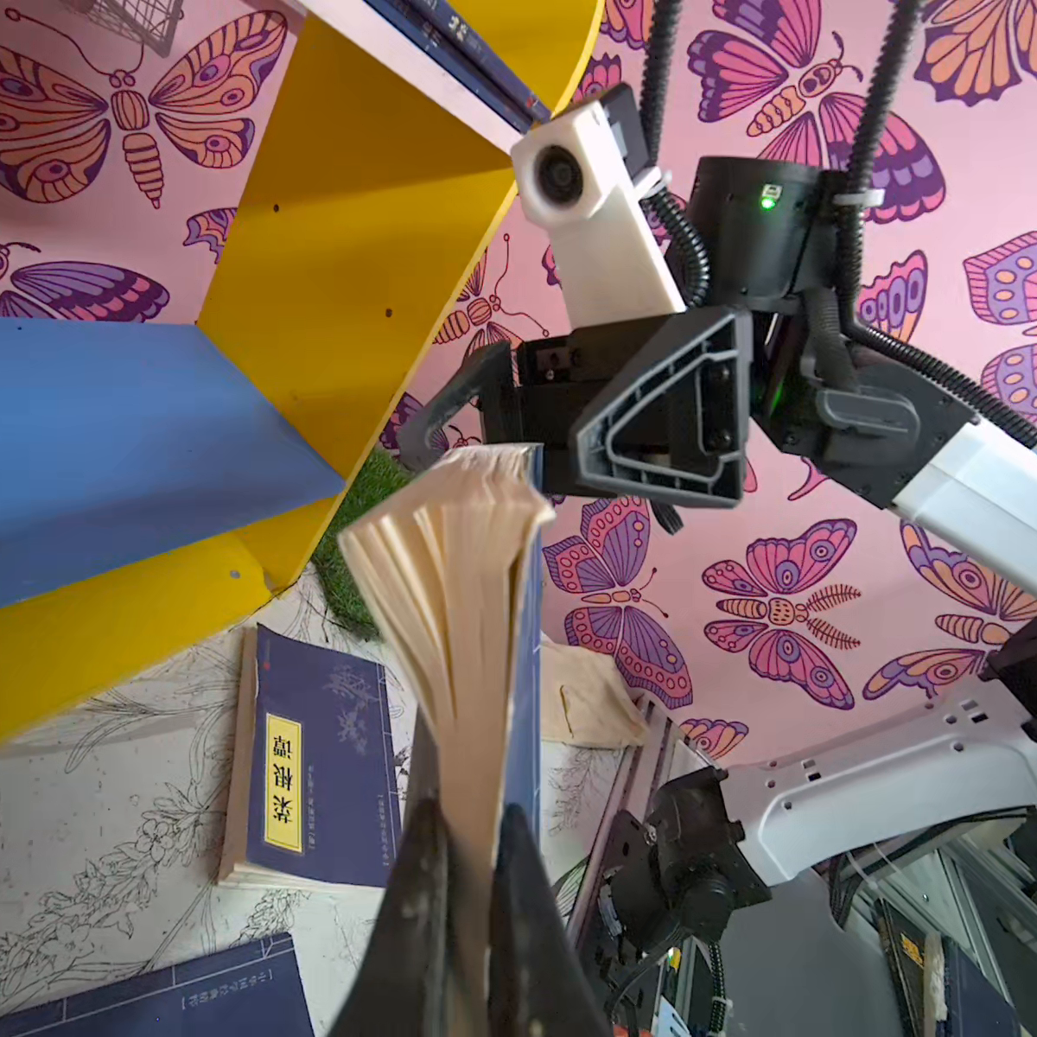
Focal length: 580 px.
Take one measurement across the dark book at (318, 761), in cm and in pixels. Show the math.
Physical span ≈ 18.3 cm
Edges: (305, 886), (331, 650)
Apparent span = sqrt((331 - 305)^2 + (886 - 650)^2) = 237 px
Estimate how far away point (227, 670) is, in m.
0.467
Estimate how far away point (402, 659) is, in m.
0.085
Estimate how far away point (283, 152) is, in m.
0.443
